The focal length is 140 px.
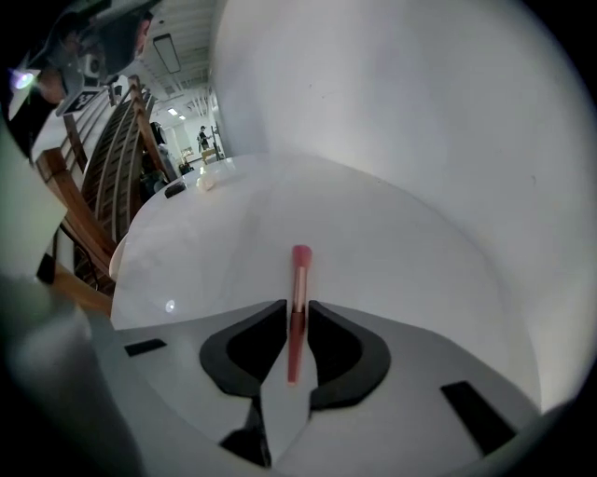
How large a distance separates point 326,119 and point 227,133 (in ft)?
6.84

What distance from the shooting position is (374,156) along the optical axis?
0.26 m

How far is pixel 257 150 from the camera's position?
0.89m

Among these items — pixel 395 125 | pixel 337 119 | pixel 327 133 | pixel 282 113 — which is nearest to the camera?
pixel 395 125

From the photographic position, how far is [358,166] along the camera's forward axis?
12.25 inches

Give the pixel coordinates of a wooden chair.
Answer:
(85,232)

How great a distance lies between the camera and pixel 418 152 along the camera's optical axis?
18.1cm

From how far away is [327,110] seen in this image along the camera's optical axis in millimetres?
293

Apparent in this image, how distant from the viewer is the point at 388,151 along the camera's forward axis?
0.23m

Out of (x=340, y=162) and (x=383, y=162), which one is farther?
(x=340, y=162)

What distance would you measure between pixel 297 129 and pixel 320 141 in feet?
0.46

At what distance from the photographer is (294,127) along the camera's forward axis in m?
0.45

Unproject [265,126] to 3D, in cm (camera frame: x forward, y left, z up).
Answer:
(62.9, 18.4, 58.7)

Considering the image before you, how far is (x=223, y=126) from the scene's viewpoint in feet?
5.42

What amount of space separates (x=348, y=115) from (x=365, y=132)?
0.206ft

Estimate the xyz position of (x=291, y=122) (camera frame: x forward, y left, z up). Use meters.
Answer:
(0.444, 0.031, 0.427)

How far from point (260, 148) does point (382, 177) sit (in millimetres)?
841

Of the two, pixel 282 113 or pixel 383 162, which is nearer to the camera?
pixel 383 162

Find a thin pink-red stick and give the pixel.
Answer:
[300, 270]
